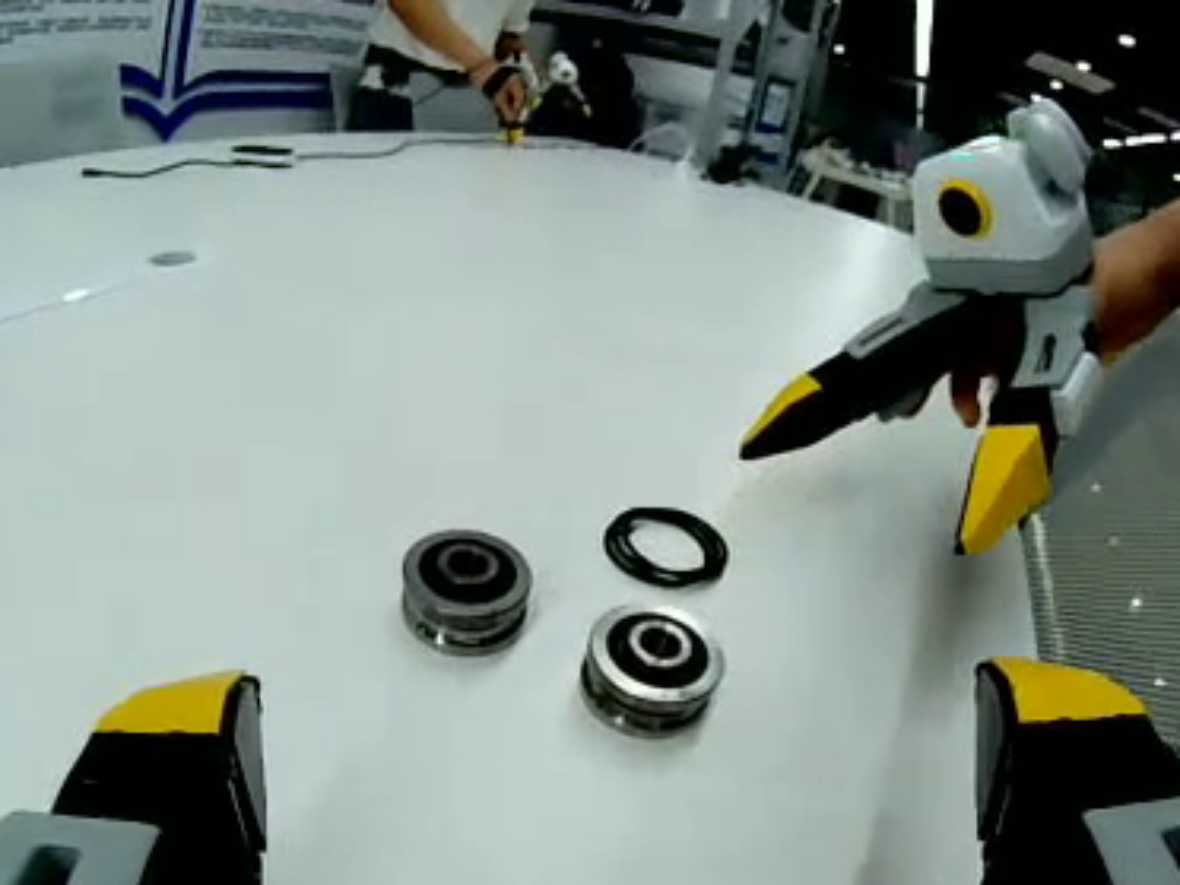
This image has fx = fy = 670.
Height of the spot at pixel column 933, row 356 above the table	3.4 inches
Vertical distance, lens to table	6.5 inches
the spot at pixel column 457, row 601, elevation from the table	0.7 inches
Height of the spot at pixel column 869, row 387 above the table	2.5 inches
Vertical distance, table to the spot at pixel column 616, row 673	0.7 inches
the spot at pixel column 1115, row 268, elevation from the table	6.1 inches
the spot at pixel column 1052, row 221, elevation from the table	6.5 inches
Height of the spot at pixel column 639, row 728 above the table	0.0 inches
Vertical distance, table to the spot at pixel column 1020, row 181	6.9 inches
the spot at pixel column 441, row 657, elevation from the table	0.0 inches
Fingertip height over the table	2.7 inches
